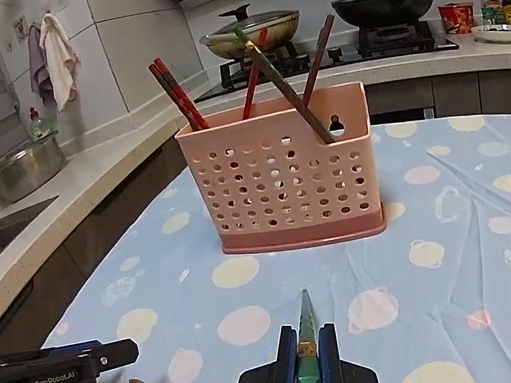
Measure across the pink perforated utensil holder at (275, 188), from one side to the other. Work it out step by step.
True span ~ 15.9 cm
Opposite edges: (268, 100), (292, 248)
Span in the image = sqrt((292 - 268)**2 + (248 - 100)**2) = 150 px
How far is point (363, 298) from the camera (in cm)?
31.2
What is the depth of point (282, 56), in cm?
112.4
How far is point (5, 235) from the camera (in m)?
0.695
